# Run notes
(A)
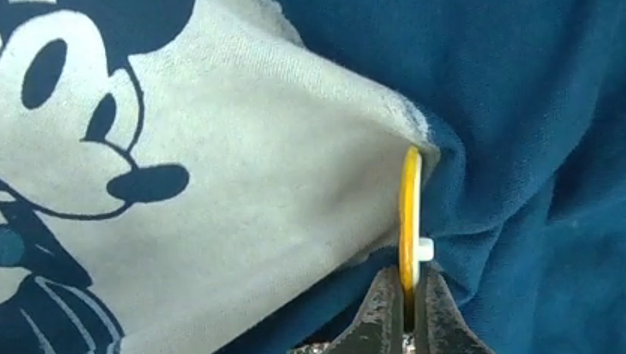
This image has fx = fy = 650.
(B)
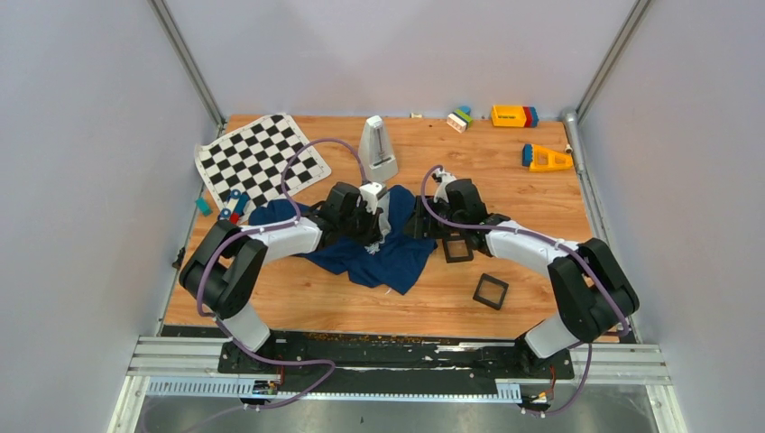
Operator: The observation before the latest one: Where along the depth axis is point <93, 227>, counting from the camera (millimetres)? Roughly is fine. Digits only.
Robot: 153
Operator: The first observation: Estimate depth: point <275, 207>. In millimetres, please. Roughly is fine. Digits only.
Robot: 156
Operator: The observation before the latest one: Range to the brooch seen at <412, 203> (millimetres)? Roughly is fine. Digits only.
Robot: 136
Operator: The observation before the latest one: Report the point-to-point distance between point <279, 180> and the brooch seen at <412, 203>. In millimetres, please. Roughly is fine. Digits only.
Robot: 34
